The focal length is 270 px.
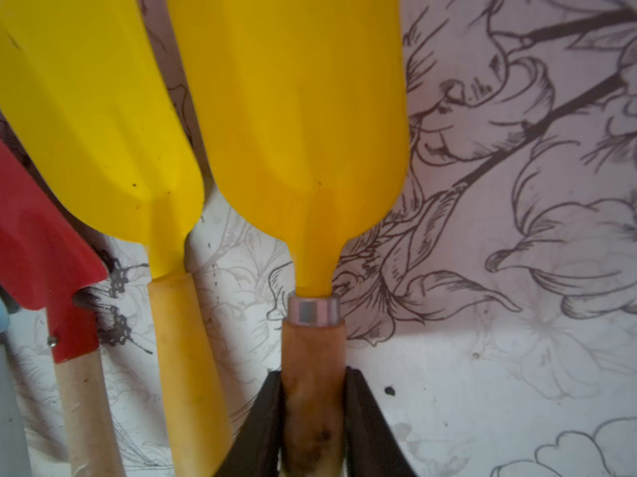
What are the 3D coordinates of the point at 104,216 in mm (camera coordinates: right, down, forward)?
(-92, -9, 113)

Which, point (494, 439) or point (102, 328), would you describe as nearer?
point (494, 439)

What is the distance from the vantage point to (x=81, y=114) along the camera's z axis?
0.099 m

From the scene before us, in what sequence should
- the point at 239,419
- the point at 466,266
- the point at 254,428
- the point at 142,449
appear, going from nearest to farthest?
the point at 254,428, the point at 466,266, the point at 239,419, the point at 142,449

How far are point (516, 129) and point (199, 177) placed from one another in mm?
105

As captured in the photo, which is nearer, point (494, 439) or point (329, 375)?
point (329, 375)

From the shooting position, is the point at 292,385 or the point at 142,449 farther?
the point at 142,449

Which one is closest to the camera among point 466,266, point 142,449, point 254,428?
point 254,428

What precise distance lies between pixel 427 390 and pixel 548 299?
54 millimetres

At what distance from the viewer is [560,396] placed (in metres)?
0.099

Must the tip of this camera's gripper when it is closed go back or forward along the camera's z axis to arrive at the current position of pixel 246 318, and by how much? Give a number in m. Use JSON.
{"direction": "forward", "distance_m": 0.024}

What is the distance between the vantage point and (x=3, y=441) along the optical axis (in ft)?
0.494

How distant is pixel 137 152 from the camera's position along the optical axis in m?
0.105

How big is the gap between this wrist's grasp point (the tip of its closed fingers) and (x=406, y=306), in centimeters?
4.3

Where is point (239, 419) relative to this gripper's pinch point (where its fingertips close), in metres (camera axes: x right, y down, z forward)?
(-0.039, 0.035, 0.039)

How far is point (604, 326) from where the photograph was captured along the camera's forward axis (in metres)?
0.091

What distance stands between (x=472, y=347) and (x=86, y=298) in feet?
0.596

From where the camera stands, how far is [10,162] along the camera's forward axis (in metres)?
0.109

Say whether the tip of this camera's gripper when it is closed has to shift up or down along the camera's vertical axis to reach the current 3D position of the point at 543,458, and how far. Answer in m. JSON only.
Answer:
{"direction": "down", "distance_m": 0.030}

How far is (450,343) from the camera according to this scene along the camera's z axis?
103mm

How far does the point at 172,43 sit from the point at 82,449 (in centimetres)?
16.7

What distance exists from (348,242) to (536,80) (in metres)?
0.072

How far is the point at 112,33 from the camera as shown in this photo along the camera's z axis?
8.3 centimetres

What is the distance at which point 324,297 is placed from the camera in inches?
3.18

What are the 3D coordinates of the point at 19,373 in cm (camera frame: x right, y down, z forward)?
(-18.7, 7.9, 16.5)

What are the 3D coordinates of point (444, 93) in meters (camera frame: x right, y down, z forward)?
(0.040, -0.043, 0.084)

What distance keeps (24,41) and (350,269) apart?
0.442 ft
